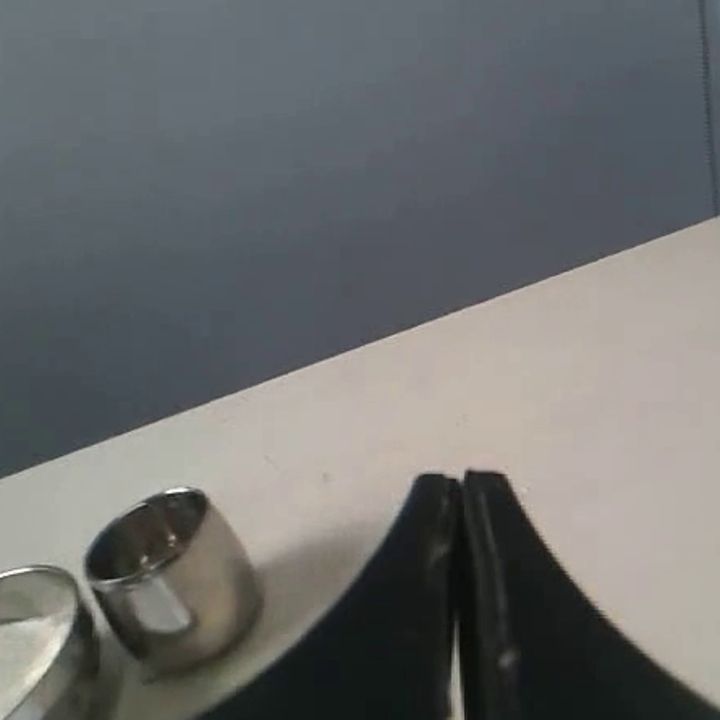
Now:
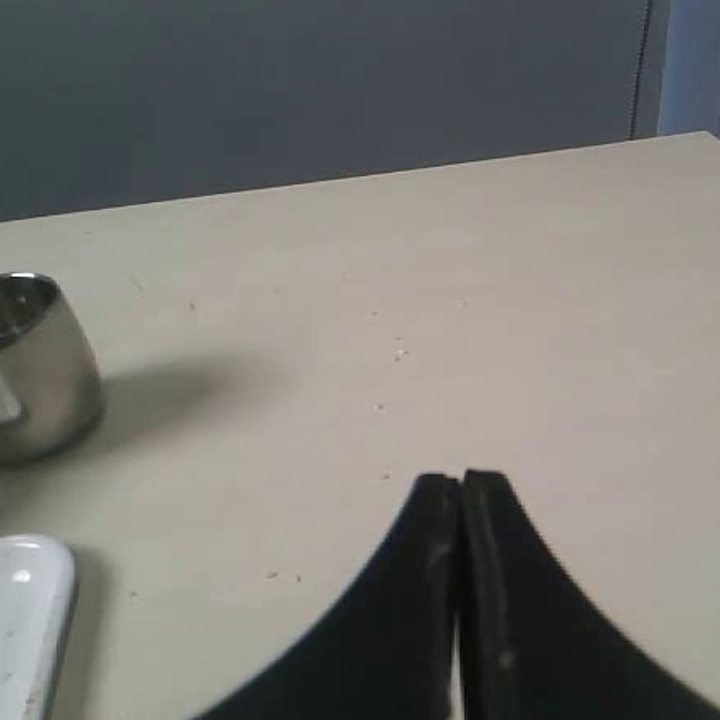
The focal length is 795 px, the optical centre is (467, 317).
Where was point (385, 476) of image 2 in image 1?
hidden
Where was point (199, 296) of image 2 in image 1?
[329, 467]
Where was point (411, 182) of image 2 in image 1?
[504, 309]
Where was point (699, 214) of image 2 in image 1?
out of view
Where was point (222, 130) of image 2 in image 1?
[325, 290]
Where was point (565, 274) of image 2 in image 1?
[671, 377]
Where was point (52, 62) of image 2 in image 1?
[171, 267]
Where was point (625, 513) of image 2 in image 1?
out of view
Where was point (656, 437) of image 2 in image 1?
out of view
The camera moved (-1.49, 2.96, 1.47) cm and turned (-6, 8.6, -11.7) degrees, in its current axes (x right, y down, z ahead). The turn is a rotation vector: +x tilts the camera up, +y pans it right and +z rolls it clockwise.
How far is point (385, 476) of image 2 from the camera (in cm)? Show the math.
Match in image 1: hidden, so can't triangulate
Depth ≈ 36.5 cm
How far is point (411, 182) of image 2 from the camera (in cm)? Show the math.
Match in image 1: (504, 309)
Lens distortion: small
Corrected for the turn = (504, 309) rotated by (6, -8.6, 11.7) degrees = (394, 221)
Disparity in y = 221 - 182 = 39 px
Pixels from centre = 221 - 317 = -96 px
Depth = (focal length × move down - pixels from centre × move ahead) / disparity = (795 × 2.96 - (-96) × 1.47) / 39 = (2353.2 - (-141.12)) / 39 = 2494.32 / 39 = 64.0 cm
